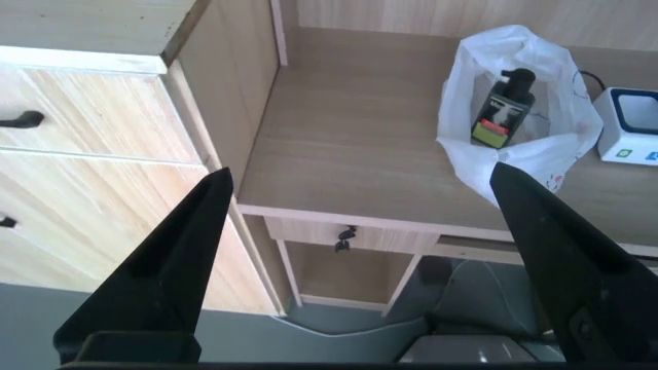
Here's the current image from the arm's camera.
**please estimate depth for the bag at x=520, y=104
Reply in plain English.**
The photo places the bag at x=520, y=104 at a depth of 0.49m.

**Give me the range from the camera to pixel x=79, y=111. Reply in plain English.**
The depth of pixel x=79, y=111 is 0.35m.

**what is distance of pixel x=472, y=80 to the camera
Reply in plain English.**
In this image, the depth of pixel x=472, y=80 is roughly 0.59m.

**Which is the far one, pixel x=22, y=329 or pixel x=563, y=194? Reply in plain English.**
Between pixel x=22, y=329 and pixel x=563, y=194, the one lying at greater depth is pixel x=22, y=329.

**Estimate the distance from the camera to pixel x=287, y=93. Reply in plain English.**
Pixel x=287, y=93 lies at roughly 0.63m from the camera.

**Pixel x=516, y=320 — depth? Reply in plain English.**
From the viewpoint of this photo, pixel x=516, y=320 is 1.08m away.

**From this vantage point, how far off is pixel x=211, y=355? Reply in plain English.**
From the lens, pixel x=211, y=355 is about 1.02m away.

